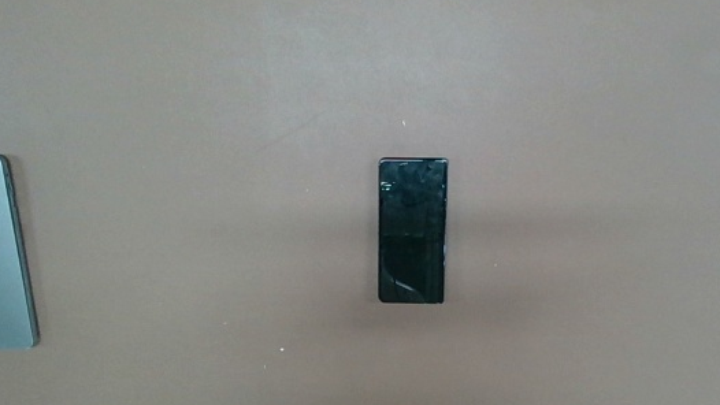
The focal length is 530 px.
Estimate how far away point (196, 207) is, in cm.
56.0
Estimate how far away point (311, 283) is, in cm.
58.2
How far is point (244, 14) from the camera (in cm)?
52.3
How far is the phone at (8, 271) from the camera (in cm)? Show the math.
Real span: about 20.5 cm
Edges: (8, 160), (8, 348)
Span in pixels = 348 - 160 = 188 px
Depth = focal length * real span / span in pixels = 530 * 20.5 / 188 = 57.8 cm
